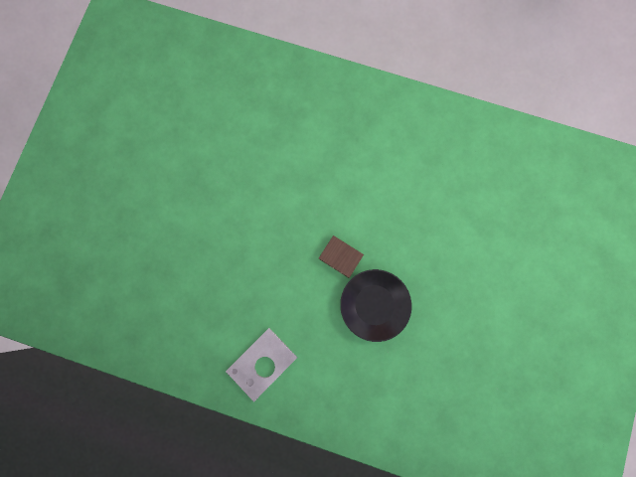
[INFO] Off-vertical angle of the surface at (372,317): 90°
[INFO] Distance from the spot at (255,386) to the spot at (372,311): 29 centimetres
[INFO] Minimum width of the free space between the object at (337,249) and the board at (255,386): 18 centimetres
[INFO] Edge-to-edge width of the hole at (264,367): 4 centimetres
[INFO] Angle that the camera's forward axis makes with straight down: 9°
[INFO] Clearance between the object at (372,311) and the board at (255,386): 13 centimetres
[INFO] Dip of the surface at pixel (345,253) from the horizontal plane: 0°
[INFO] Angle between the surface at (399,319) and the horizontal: 33°
